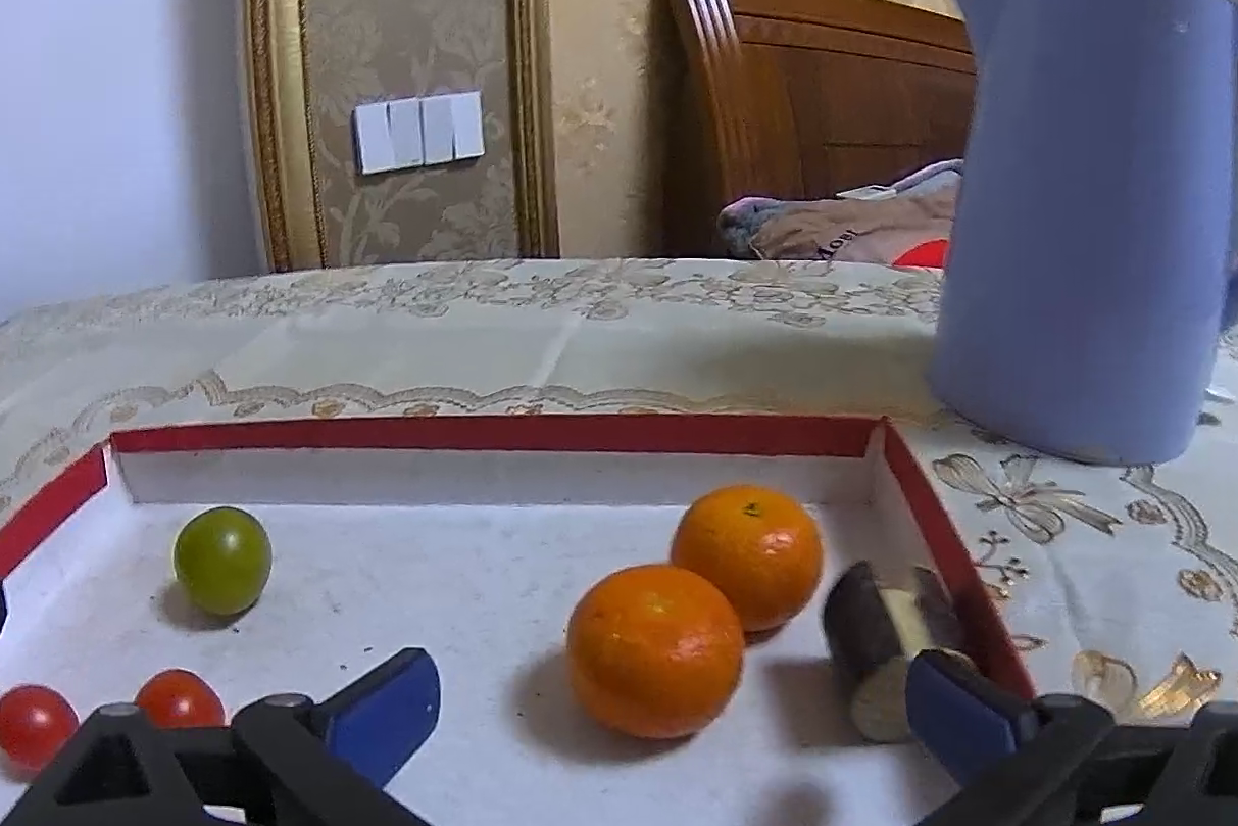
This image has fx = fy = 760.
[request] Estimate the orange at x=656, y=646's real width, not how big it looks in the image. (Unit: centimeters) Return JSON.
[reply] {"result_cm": 4.1}
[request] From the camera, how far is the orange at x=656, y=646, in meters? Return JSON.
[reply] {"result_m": 0.166}
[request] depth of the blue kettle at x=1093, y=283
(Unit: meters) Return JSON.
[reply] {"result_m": 0.281}
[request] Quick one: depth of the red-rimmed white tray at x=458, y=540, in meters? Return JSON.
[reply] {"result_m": 0.251}
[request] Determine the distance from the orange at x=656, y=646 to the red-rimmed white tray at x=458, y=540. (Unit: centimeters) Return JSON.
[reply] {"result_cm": 11.1}
